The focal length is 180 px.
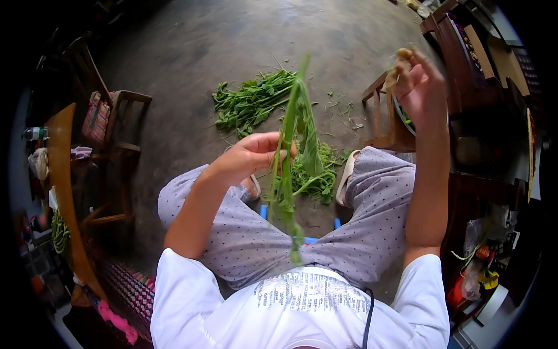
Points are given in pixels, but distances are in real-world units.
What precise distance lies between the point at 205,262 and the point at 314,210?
0.54m

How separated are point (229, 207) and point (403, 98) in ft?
1.43

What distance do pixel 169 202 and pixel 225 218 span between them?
0.442 ft

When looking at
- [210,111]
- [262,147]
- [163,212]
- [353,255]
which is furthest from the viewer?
[210,111]

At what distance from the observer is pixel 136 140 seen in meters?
0.80

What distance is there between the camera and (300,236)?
30.6cm

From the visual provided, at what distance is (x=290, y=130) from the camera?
25.4 cm

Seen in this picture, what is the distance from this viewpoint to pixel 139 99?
0.66 meters

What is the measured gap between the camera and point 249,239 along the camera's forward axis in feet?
1.38

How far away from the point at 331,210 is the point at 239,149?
659 mm

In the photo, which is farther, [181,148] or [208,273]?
[181,148]

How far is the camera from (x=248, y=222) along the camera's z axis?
45.4 centimetres

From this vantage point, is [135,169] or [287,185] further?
[135,169]

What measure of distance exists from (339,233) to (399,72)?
0.36 meters

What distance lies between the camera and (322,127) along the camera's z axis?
0.75m

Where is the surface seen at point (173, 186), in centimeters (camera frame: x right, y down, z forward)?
(-23.8, 2.6, 34.3)

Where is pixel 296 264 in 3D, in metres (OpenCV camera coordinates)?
(0.030, 0.172, 0.315)

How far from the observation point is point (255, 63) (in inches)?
28.81

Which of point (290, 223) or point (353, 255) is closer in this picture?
point (290, 223)

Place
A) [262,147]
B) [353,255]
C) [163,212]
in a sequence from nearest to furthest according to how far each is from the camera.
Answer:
[262,147] → [163,212] → [353,255]

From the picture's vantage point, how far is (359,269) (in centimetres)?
36.5

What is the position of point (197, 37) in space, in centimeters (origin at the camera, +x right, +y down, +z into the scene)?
(-48.0, -78.7, 71.0)

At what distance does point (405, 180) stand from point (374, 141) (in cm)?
37.2
